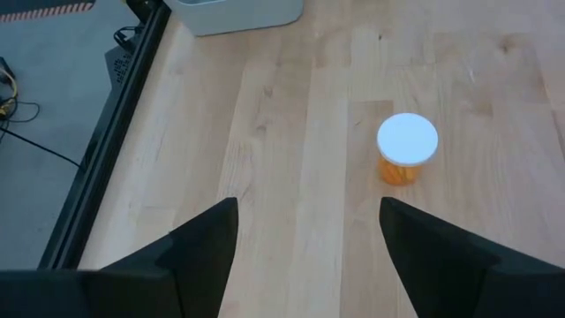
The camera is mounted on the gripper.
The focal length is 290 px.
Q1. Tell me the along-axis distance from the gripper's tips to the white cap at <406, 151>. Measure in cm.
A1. 11.3

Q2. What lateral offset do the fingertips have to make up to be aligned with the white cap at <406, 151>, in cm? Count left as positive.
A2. -8.3

